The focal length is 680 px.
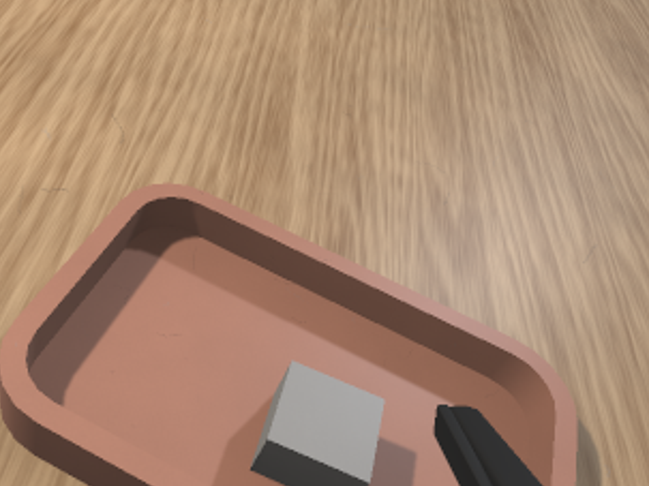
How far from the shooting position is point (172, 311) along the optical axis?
0.211 metres

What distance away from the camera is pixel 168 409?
18.8cm

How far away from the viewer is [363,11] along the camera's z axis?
40.4cm

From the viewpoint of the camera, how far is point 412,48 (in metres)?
0.390

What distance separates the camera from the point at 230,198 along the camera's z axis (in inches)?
10.20

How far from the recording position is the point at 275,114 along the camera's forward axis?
0.306m

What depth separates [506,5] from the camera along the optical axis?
474 millimetres

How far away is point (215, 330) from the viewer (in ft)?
0.693

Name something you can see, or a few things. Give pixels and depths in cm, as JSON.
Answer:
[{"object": "tray", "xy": [200, 390], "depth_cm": 19.5}, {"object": "block", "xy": [320, 437], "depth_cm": 17.8}]
